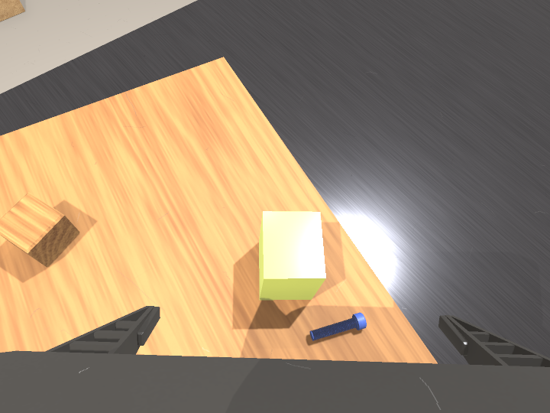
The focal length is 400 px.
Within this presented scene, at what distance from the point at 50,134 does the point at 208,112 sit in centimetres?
11.0

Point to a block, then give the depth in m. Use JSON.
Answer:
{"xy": [290, 255], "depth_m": 0.206}

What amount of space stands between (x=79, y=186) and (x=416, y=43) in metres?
0.298

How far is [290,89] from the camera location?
0.316 m

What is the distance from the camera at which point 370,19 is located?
1.185ft

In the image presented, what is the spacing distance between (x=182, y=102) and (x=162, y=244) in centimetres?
11.3

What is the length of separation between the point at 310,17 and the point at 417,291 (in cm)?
25.1

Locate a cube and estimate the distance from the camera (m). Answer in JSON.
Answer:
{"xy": [37, 229], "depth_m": 0.220}

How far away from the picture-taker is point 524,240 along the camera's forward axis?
0.898 feet

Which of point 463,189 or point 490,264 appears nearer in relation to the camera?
point 490,264

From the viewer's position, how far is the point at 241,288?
0.794 feet

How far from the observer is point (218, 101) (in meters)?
0.304

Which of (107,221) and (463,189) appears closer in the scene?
(107,221)

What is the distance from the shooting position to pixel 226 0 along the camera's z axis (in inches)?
14.05

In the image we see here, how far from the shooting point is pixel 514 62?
1.153ft

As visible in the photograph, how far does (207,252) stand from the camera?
0.250 meters

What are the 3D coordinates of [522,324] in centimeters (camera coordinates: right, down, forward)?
(15.2, 7.3, 24.7)

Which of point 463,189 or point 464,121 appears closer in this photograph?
point 463,189

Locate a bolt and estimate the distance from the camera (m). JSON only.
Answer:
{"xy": [340, 326], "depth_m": 0.230}

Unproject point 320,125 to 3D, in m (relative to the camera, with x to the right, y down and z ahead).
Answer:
(0.034, -0.062, 0.303)
